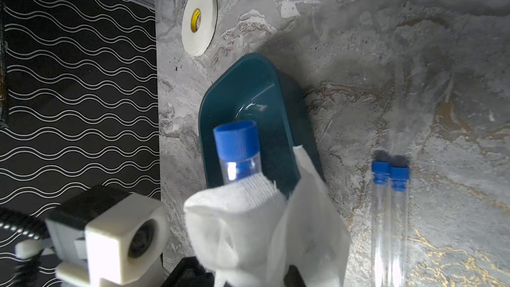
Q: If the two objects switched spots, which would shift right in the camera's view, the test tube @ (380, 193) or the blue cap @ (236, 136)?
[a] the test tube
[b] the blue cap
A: b
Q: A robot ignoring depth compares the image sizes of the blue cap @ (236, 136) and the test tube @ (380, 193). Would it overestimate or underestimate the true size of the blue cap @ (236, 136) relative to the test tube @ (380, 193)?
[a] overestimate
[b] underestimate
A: a
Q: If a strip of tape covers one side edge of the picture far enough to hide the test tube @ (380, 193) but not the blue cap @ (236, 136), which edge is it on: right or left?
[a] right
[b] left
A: a
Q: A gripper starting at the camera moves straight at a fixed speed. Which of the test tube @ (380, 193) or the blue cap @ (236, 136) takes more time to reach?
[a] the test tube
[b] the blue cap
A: a
